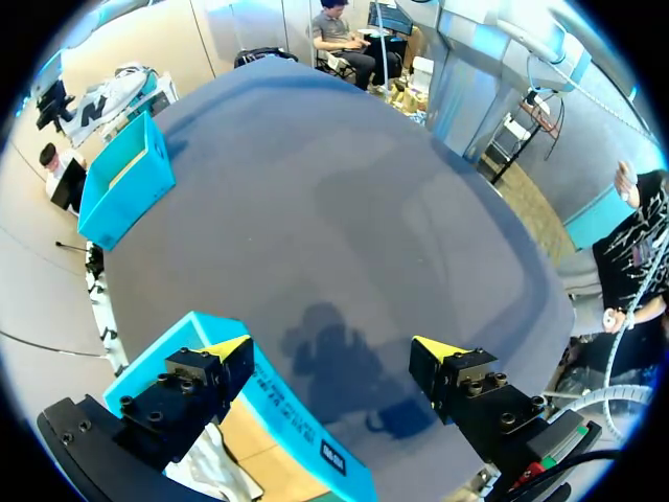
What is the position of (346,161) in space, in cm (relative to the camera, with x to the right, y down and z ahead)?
(3.1, -21.1, 46.3)

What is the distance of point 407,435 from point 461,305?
0.845 ft

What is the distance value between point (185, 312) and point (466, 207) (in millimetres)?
629

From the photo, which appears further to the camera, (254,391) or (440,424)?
(440,424)

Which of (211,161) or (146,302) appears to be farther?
(211,161)

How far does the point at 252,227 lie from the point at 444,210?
395 millimetres

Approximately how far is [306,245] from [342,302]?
12.0 cm

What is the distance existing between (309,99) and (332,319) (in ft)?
2.06

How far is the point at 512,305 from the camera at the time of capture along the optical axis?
34.8 cm

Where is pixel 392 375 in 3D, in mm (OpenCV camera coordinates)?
(98, 196, 315)

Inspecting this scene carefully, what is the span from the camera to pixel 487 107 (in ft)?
1.70

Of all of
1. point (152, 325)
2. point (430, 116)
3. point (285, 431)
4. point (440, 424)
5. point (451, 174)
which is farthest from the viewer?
point (430, 116)

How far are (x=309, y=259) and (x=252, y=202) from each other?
0.18m

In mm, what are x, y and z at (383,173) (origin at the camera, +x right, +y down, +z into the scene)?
(110, -181, 451)

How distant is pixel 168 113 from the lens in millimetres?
615

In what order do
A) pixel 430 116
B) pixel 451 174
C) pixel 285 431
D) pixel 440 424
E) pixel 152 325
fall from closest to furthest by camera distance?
pixel 285 431, pixel 440 424, pixel 152 325, pixel 451 174, pixel 430 116

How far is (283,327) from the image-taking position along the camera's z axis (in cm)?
34.4

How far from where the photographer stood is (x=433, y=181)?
0.45 m

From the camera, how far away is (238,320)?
0.35 metres

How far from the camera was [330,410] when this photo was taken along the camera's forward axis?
29.6 cm

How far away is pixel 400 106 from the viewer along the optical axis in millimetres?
1709

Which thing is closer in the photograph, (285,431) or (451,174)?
(285,431)

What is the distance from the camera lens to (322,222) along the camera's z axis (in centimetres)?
41.0
